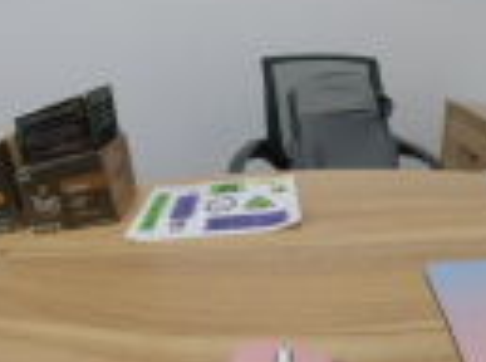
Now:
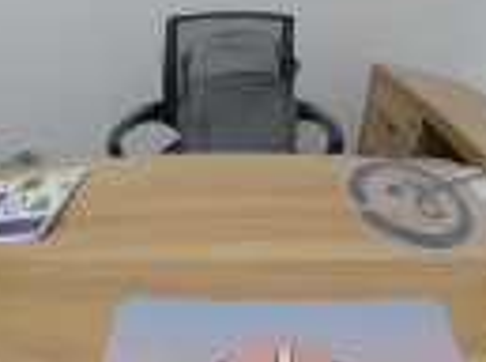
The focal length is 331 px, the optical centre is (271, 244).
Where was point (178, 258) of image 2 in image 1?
[439, 238]
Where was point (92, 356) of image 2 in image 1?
[424, 310]
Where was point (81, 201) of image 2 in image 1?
[307, 201]
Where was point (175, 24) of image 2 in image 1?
[269, 65]
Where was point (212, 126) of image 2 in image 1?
[327, 160]
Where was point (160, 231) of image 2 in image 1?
[408, 222]
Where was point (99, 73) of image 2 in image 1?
[179, 115]
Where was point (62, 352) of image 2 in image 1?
[393, 313]
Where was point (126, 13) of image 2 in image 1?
[204, 54]
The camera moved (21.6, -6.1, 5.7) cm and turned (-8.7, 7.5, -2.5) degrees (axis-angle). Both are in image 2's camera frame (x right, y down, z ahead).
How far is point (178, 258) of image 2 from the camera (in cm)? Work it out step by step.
In image 1: (439, 238)
Lens distortion: too large to triangulate
Estimated depth: about 27.8 cm
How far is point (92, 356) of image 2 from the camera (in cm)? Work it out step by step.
In image 1: (424, 310)
Lens distortion: too large to triangulate
Estimated depth: about 20.1 cm
